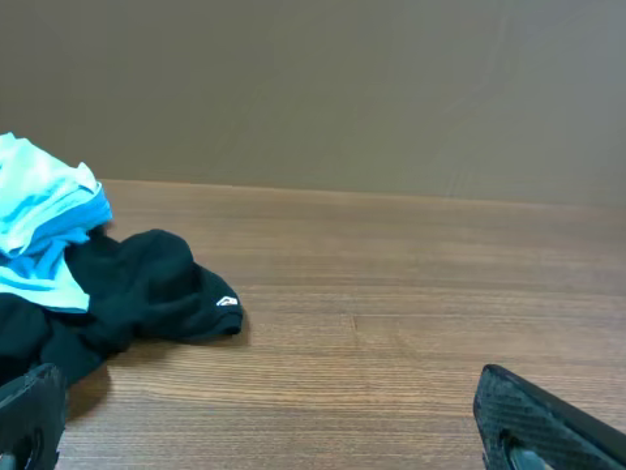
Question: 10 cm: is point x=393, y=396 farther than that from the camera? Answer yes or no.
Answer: Yes.

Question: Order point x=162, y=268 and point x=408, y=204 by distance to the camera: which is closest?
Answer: point x=162, y=268

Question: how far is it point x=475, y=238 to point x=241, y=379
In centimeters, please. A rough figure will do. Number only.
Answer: 36

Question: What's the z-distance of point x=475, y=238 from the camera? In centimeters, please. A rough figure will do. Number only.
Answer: 54

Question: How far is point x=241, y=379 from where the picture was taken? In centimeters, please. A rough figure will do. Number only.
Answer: 31

